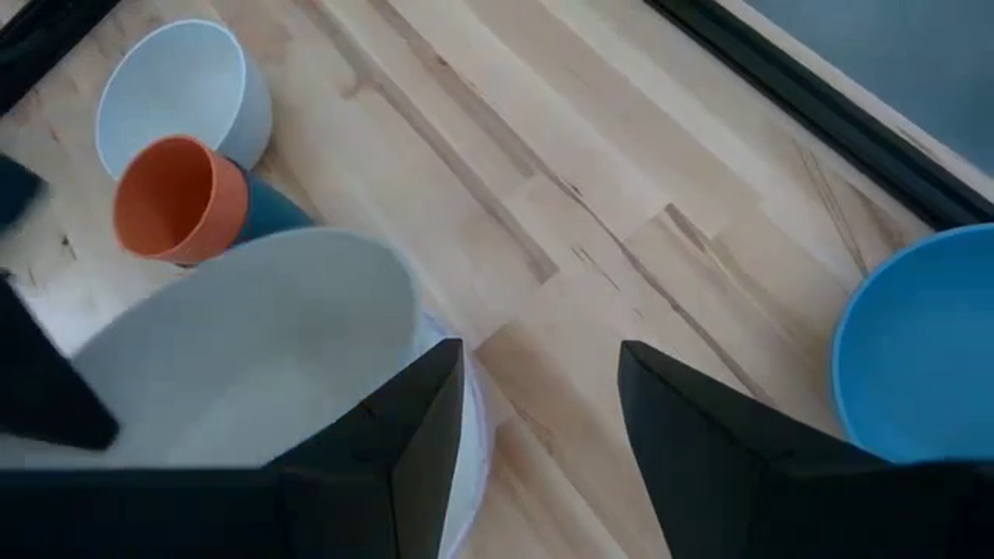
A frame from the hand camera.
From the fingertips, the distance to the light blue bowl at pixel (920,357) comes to thirty centimetres.
